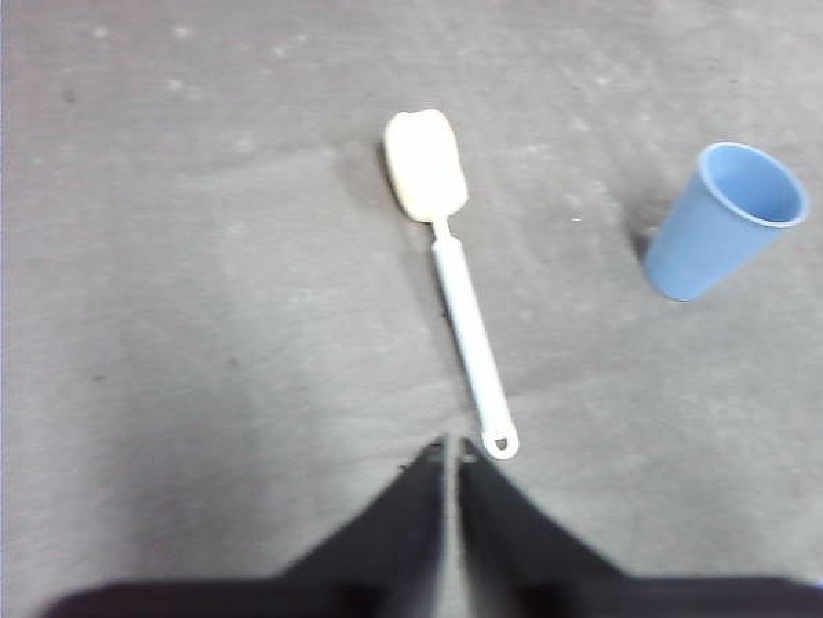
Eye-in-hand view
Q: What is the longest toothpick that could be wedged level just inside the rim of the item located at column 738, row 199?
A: 2.9 inches.
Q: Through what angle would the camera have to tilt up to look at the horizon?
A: 53 deg.
